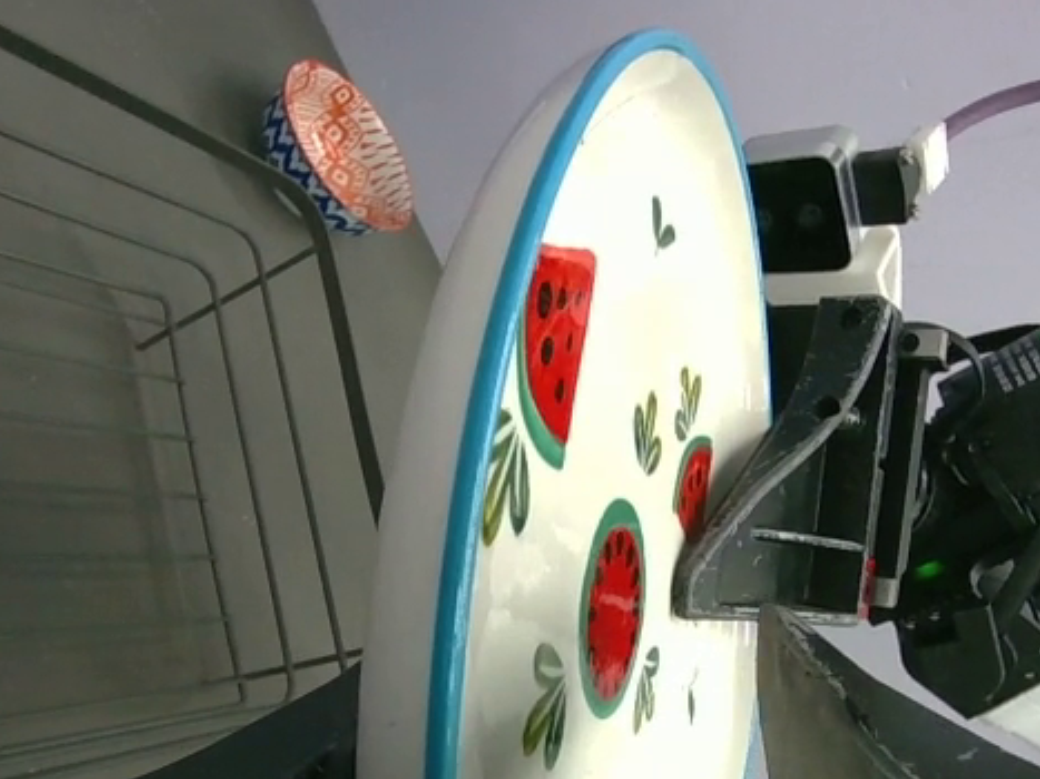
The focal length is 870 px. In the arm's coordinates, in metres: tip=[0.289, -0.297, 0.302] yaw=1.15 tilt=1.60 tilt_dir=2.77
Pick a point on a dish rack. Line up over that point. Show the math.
Dish rack: at (128, 508)
Where the gripper would land: (583, 636)
Offset right in the image ≈ 0.019 m, after correcting for the viewing angle (in raw pixels, the point is left of the landing spot)
Offset up in the image ≈ 0.188 m
Image right, in the arm's axes = (cos(yaw), sin(yaw)) = (cos(1.15), sin(1.15)) = (0.408, 0.913)
Image up, in the arm's axes = (-sin(yaw), cos(yaw)) = (-0.913, 0.408)
Move = offset right × image right + offset up × image up = 0.019 × (0.408, 0.913) + 0.188 × (-0.913, 0.408) = (-0.164, 0.094) m
New position = tip + move = (0.289, -0.297) + (-0.164, 0.094) = (0.125, -0.203) m
Length of the move = √((-0.164)² + 0.094²) = 0.189 m
Lined up before moving (within 0.02 m)? 0.189 ≥ 0.02, so no
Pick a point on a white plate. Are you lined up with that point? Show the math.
White plate: at (553, 748)
Where the gripper would land: (583, 636)
Offset right in the image ≈ -0.003 m
Offset up in the image ≈ -0.022 m
Image right, in the arm's axes = (cos(yaw), sin(yaw)) = (cos(1.15), sin(1.15)) = (0.408, 0.913)
Image up, in the arm's axes = (-sin(yaw), cos(yaw)) = (-0.913, 0.408)
Move = offset right × image right + offset up × image up = -0.003 × (0.408, 0.913) + (-0.022) × (-0.913, 0.408) = (0.019, -0.012) m
New position = tip + move = (0.289, -0.297) + (0.019, -0.012) = (0.308, -0.309) m
Length of the move = √(0.019² + (-0.012)²) = 0.022 m
Lined up (within 0.02 m)? 0.022 ≥ 0.02, so no
